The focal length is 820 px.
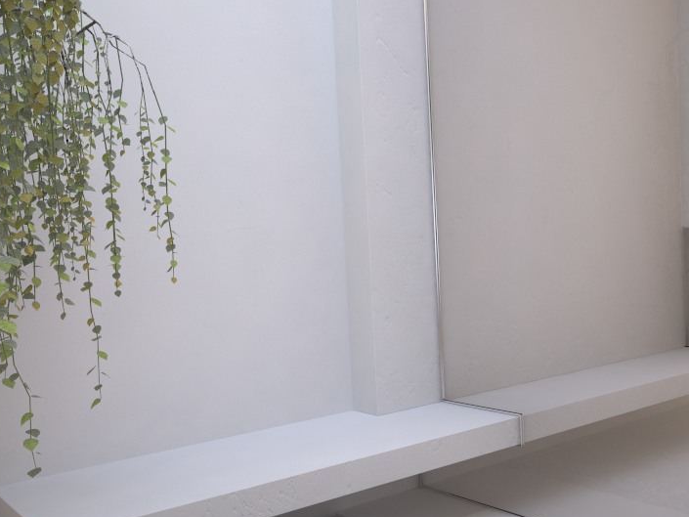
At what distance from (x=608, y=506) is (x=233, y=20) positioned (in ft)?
7.13

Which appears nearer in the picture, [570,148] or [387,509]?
[570,148]

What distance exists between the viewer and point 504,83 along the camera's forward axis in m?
2.95

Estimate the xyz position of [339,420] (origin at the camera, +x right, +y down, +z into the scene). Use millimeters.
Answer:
(1, 613, 3271)

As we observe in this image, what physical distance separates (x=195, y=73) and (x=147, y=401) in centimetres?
112

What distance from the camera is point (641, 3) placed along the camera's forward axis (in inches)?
92.9

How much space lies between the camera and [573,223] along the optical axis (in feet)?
8.76

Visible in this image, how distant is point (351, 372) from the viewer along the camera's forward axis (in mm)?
3435

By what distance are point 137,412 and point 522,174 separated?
1491 millimetres

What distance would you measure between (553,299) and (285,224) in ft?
3.55

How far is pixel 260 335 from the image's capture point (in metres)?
3.27

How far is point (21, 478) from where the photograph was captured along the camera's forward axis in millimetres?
2932

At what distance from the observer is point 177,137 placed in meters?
3.14

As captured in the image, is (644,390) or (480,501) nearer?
(644,390)

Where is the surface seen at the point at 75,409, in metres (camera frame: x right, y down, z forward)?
(-0.79, 0.48, 3.00)

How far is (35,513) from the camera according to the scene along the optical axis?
100 inches

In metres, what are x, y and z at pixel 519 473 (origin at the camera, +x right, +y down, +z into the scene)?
(0.63, 0.80, 2.99)

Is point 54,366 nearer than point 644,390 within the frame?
No

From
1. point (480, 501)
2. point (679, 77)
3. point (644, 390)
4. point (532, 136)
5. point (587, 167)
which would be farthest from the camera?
point (480, 501)

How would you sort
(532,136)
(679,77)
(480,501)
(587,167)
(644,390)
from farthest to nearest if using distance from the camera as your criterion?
1. (480,501)
2. (532,136)
3. (587,167)
4. (644,390)
5. (679,77)

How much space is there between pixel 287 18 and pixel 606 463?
2.03 meters

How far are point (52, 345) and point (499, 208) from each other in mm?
1464

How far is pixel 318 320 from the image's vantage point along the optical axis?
337cm
